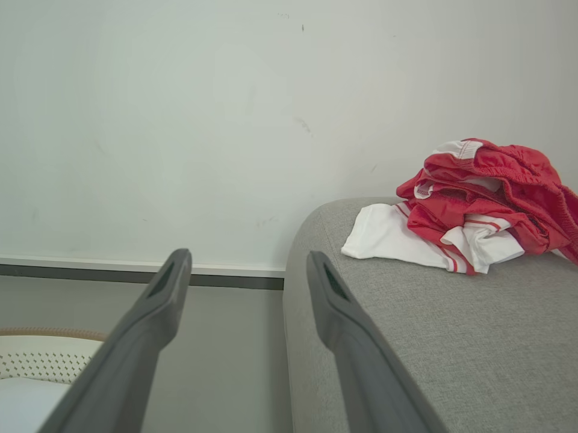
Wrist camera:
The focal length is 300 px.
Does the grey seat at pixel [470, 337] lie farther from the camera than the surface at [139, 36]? no
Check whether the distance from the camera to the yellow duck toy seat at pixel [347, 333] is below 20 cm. not in this picture
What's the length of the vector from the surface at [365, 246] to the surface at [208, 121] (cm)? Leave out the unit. 40.0
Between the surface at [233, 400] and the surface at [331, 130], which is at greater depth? surface at [331, 130]
